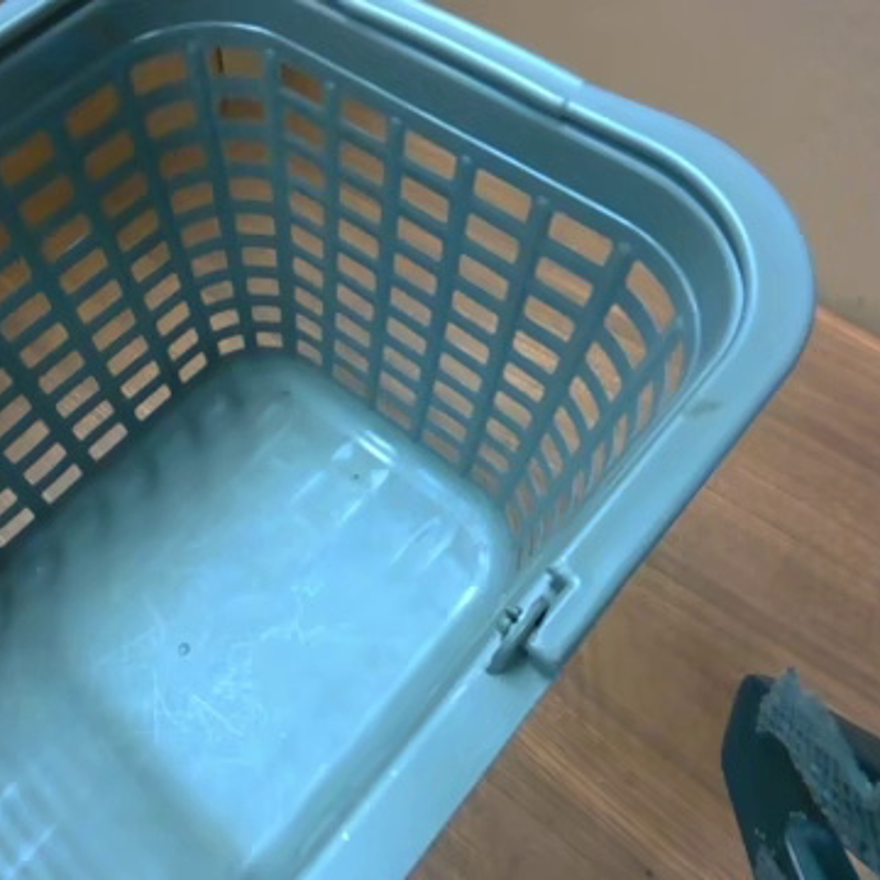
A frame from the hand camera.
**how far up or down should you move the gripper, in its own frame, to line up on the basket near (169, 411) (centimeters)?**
13.0 centimeters down

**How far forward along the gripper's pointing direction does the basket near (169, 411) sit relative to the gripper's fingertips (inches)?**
15.2 inches

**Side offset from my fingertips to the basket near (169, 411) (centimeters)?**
10.2 centimeters to the left

